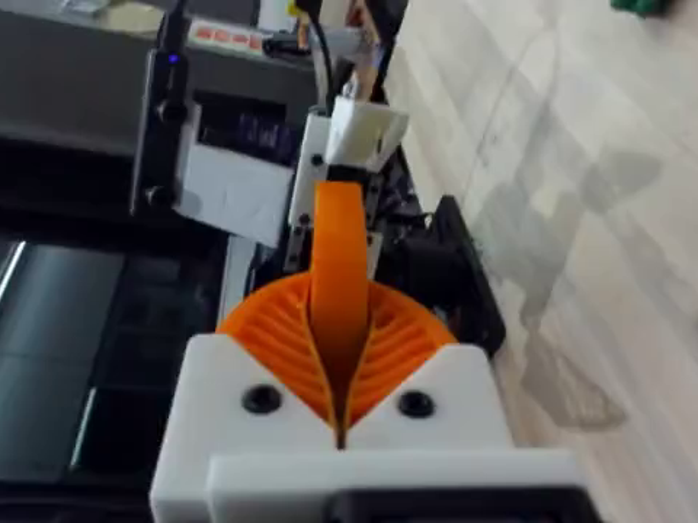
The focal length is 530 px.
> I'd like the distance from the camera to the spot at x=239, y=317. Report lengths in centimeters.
16.8 cm
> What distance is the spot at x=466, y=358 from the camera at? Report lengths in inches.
6.1 in
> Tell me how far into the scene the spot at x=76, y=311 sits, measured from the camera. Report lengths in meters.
3.036 m
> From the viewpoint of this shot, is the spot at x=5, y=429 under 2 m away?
no
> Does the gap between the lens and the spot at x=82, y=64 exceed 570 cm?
no
